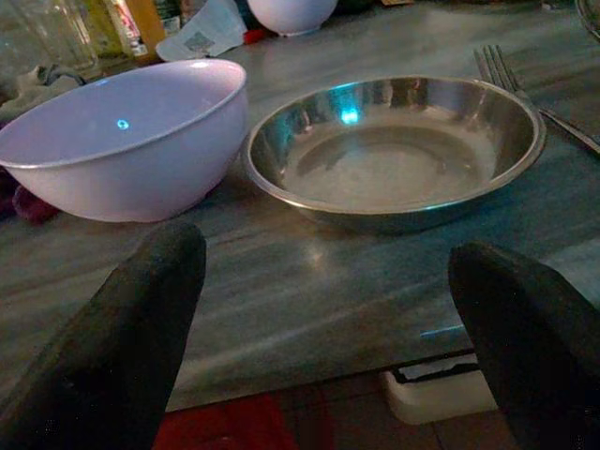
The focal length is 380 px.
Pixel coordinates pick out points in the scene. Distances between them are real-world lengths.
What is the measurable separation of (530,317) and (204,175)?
0.525 ft

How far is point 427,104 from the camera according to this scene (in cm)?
24.0

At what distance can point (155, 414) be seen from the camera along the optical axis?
70 mm

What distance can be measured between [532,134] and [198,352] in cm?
17.5

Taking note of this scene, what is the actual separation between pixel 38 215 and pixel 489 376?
10.50 inches

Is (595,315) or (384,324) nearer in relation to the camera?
(595,315)

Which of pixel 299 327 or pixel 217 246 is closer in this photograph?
pixel 299 327

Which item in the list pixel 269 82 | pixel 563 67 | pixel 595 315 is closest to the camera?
pixel 595 315

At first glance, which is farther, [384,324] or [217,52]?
[217,52]

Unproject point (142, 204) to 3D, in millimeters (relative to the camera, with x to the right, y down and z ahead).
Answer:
(-78, -9, 187)

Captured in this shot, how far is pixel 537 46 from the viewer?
32.3 centimetres

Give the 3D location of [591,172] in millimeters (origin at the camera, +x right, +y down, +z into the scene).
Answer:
(139, -24, 180)

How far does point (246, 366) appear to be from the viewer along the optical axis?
0.449ft

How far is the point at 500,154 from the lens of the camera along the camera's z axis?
0.195 metres

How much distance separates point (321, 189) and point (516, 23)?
13.15 inches

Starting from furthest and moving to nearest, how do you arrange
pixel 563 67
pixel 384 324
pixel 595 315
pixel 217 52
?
pixel 217 52 > pixel 563 67 > pixel 384 324 > pixel 595 315

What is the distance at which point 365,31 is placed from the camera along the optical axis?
47.9 cm

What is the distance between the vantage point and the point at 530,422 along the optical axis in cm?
6.8

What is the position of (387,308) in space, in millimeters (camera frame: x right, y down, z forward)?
(33, 32, 143)

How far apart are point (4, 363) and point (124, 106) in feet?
0.551

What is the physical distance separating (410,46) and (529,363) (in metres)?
0.397

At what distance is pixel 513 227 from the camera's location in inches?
6.40

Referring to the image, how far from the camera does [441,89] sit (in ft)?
0.772
